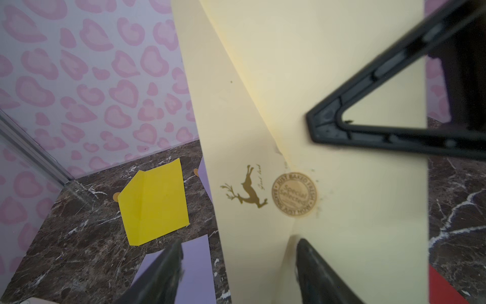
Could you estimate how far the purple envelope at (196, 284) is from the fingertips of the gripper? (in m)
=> Estimated at 0.273 m.
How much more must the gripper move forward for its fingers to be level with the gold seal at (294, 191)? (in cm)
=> Approx. 0.9 cm.
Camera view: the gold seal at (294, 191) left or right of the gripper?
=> Hmm, right.
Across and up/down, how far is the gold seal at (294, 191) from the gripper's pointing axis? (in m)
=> You'd move 0.030 m right and 0.030 m up.
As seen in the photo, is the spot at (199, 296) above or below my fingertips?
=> In the photo, the spot at (199, 296) is below the fingertips.
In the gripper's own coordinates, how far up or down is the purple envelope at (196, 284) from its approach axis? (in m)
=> Move the gripper 0.241 m down.
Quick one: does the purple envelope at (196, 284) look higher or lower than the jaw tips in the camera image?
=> The purple envelope at (196, 284) is lower in the camera image.
